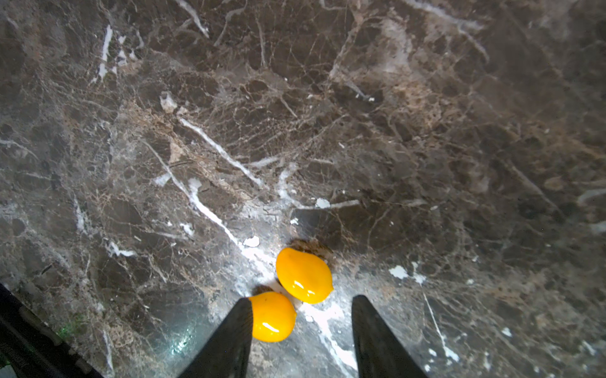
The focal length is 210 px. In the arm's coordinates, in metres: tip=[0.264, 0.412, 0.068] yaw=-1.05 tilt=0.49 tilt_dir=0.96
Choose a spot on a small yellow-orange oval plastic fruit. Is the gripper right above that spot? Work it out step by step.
Small yellow-orange oval plastic fruit: pixel (304, 273)
Where the gripper would land: (313, 274)
Error right in the image ≈ -0.006 m
Error up in the image ≈ 0.000 m
Image right, in the arm's axes = (cos(yaw), sin(yaw)) = (cos(-1.05), sin(-1.05)) = (0.498, -0.867)
Image up, in the arm's axes = (-sin(yaw), cos(yaw)) = (0.867, 0.498)
Move = error right × image right + error up × image up = -0.006 × (0.498, -0.867) + 0.000 × (0.867, 0.498) = (-0.003, 0.005) m
Target = tip + move = (0.264, 0.412) + (-0.003, 0.005) = (0.261, 0.417) m
Length of the move = √((-0.003)² + 0.005²) = 0.006 m
Lined up (within 0.02 m)? 0.006 < 0.02, so yes
